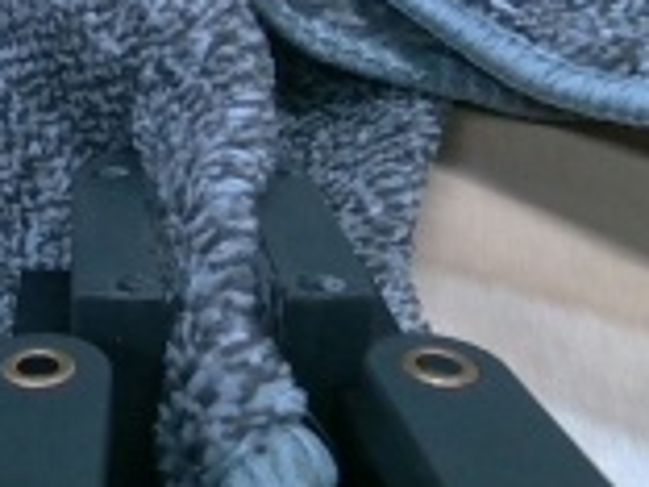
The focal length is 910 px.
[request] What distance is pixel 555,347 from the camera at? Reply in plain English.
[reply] 12.3 cm, roughly.
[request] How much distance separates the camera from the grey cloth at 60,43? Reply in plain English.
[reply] About 9.5 cm.
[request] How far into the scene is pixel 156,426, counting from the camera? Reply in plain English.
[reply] Approximately 7.7 cm.
